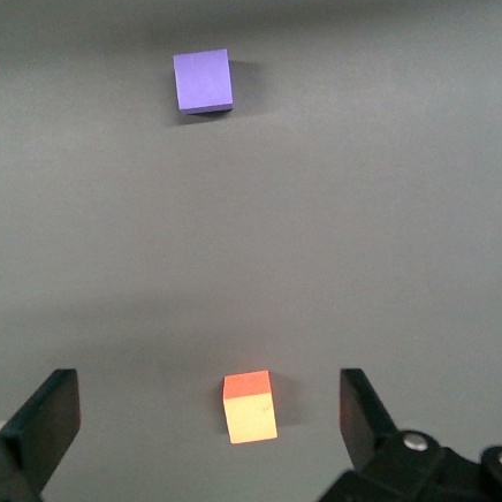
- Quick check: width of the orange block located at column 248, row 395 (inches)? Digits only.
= 2.4
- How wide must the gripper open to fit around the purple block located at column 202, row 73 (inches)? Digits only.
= 2.4
